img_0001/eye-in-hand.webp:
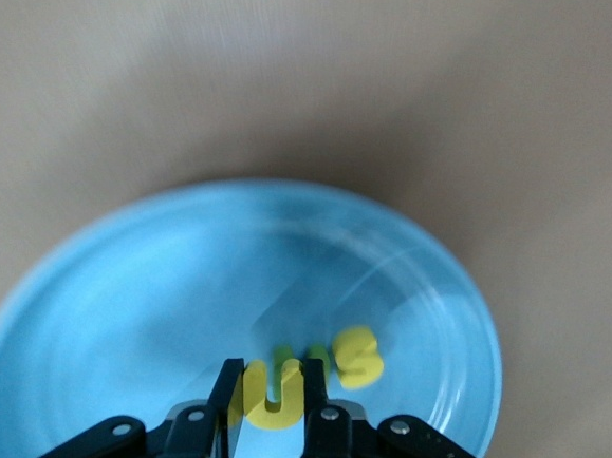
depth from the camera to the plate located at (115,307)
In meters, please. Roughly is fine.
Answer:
0.15 m
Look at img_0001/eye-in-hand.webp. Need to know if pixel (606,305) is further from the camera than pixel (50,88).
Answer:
yes
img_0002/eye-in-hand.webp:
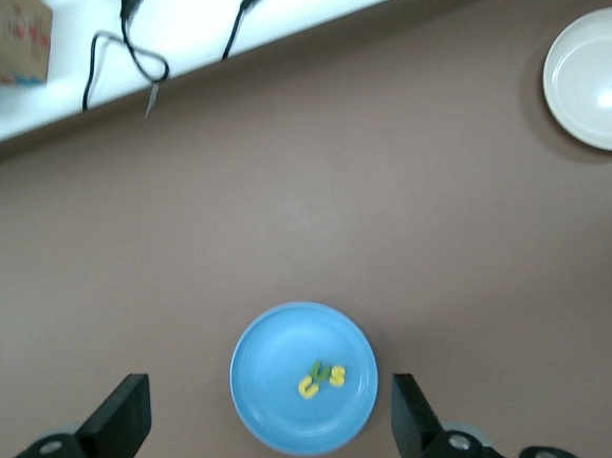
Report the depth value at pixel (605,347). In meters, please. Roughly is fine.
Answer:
0.55 m
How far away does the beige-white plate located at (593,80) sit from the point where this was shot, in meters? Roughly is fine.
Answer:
0.57 m
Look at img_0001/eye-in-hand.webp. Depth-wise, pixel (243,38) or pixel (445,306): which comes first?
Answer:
pixel (243,38)
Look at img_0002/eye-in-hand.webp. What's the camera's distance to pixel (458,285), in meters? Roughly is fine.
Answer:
0.56 m
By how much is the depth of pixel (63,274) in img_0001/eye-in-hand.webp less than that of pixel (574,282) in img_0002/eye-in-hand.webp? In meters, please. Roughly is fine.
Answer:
0.42 m
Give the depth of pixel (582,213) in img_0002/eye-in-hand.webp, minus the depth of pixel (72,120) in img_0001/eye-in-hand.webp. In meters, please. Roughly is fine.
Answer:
0.43 m
